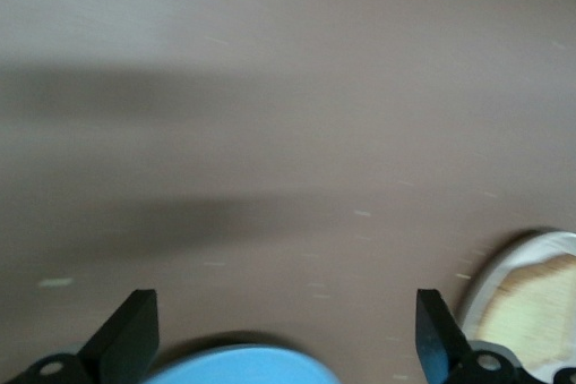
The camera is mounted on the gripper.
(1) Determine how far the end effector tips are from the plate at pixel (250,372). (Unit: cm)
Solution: 19.4
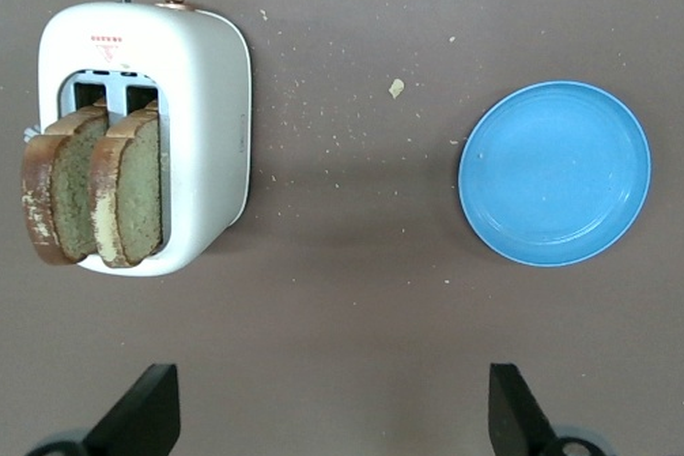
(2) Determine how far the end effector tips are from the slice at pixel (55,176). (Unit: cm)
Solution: 27.9
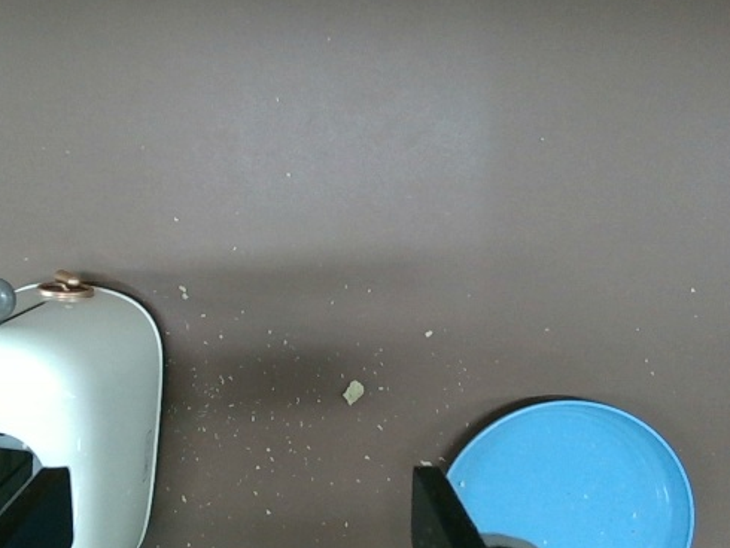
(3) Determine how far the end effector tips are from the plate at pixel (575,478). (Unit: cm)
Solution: 39.9
